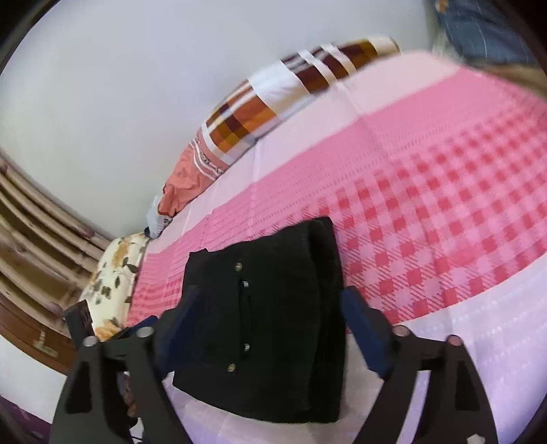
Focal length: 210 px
the pink checked bed cover seen at <444, 205> camera distance: 14.5 cm.
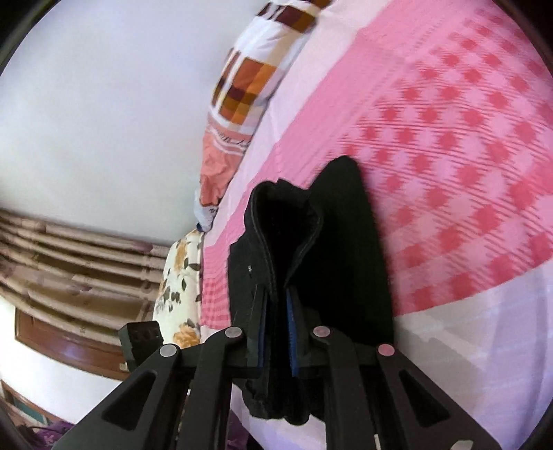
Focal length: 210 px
the floral cushion seen at <180, 287> camera distance: 86.2 cm.
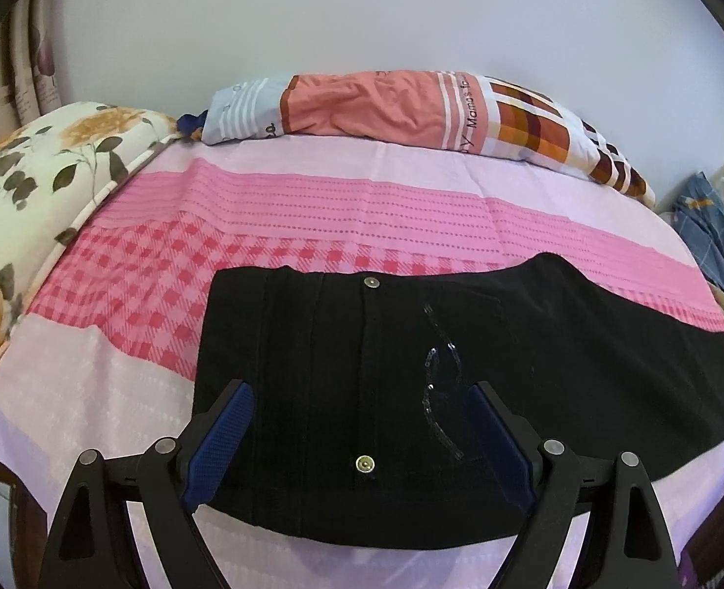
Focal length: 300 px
the spot at <388, 337> camera distance: 17.6 cm.
